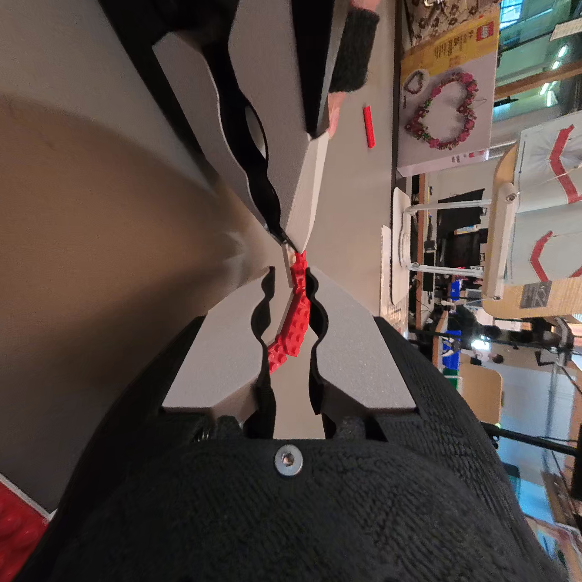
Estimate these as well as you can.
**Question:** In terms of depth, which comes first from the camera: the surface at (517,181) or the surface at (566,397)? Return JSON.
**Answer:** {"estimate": "surface at (517,181)"}

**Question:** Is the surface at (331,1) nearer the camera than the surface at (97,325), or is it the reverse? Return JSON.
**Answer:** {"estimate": "surface at (331,1)"}

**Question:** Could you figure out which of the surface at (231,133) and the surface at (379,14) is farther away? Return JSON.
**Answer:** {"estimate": "surface at (379,14)"}

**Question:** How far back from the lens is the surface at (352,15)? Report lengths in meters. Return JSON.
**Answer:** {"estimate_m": 0.083}

